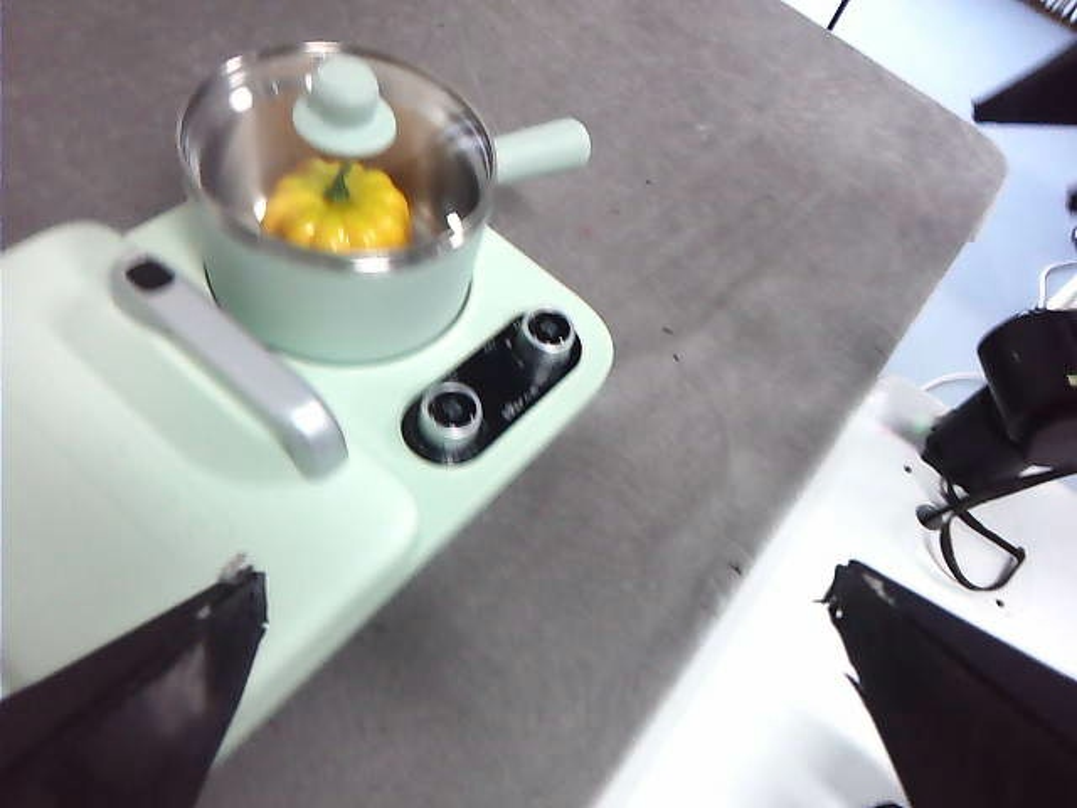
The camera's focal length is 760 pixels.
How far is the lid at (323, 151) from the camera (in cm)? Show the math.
Real size ≈ 15.5 cm
Opposite edges: (188, 106), (488, 206)
Size in the image = √((488 − 188)² + (206 − 106)²) = 316 px
Depth = focal length × real size / size in the image = 760 × 15.5 / 316 = 37.3 cm
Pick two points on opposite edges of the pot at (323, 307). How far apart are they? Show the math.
Real size ≈ 17.4 cm
Opposite edges: (309, 358), (408, 66)
Size in the image = √((408 − 309)² + (358 − 66)²) = 308 px
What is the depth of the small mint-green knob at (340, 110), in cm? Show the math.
Real size ≈ 4.3 cm
Opposite edges: (299, 131), (379, 92)
Size in the image = √((379 − 299)² + (131 − 92)²) = 89 px
Depth = focal length × real size / size in the image = 760 × 4.3 / 89 = 36.7 cm
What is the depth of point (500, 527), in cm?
45.9
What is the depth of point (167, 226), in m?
0.447
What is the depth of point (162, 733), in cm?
9.6
